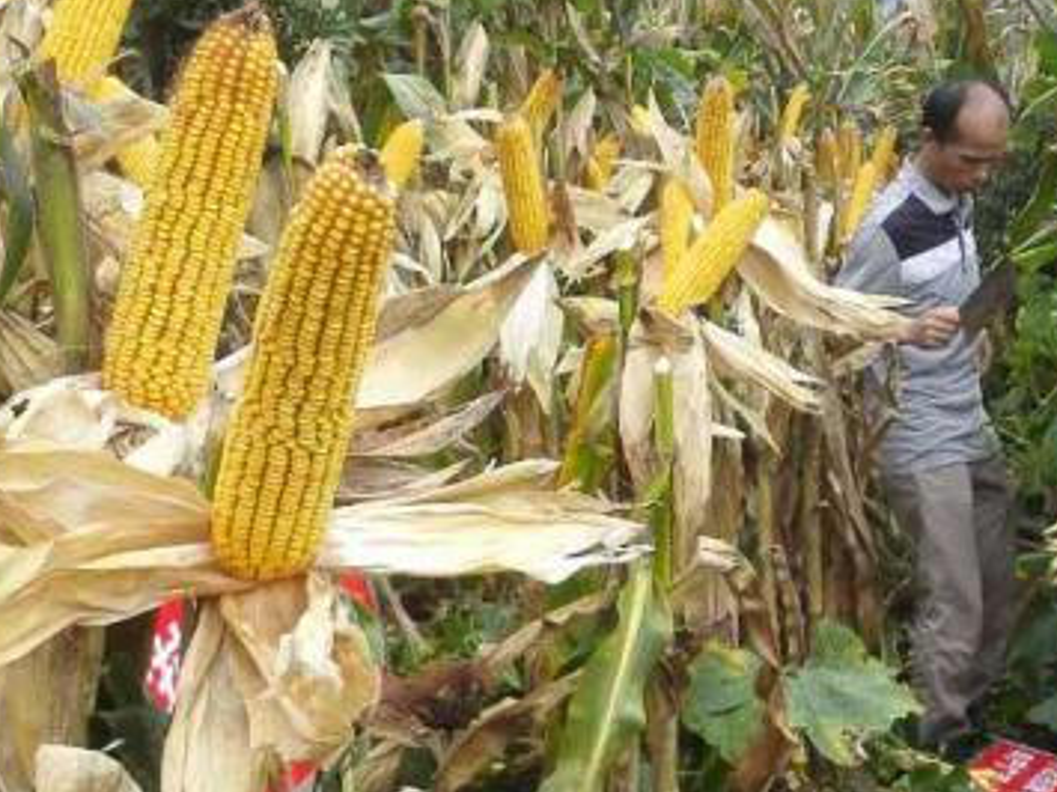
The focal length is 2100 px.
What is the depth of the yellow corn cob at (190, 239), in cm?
152.1
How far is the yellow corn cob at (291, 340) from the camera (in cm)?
133.1
